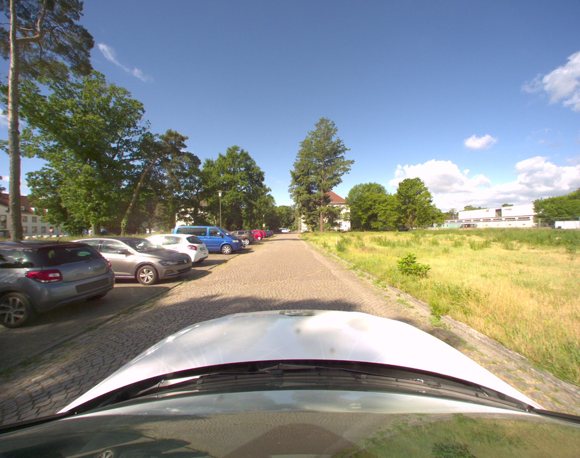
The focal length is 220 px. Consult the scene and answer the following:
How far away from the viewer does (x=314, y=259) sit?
35.9 feet

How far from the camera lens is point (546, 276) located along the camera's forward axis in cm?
602

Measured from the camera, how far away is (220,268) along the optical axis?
932 cm

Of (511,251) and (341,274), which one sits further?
(511,251)

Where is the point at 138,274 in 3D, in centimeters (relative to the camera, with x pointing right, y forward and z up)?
(-475, 664, -143)

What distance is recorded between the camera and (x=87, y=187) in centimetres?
3404

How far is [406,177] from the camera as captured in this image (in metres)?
45.0

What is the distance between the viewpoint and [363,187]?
79.3m

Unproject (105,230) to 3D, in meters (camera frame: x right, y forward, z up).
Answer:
(-48.45, 55.92, -0.79)

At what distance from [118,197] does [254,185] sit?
35.2 m

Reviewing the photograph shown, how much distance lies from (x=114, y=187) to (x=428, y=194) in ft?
190

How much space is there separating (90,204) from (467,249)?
4611 centimetres

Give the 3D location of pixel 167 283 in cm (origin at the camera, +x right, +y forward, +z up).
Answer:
(-394, 674, -172)

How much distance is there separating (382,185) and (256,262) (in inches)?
2966

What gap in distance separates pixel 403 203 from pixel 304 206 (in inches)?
932

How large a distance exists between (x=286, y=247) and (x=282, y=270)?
1085 centimetres

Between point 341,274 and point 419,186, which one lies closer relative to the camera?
point 341,274

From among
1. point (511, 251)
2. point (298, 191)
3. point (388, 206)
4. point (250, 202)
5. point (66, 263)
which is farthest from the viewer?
point (250, 202)

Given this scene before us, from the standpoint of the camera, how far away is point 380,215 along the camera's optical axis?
5462 centimetres

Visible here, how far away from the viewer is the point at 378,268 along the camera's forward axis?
23.4 feet

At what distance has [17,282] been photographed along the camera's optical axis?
3.80m

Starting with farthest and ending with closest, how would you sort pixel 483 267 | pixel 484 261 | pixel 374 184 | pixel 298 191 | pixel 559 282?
pixel 374 184 → pixel 298 191 → pixel 484 261 → pixel 483 267 → pixel 559 282

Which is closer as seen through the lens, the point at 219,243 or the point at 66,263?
the point at 66,263
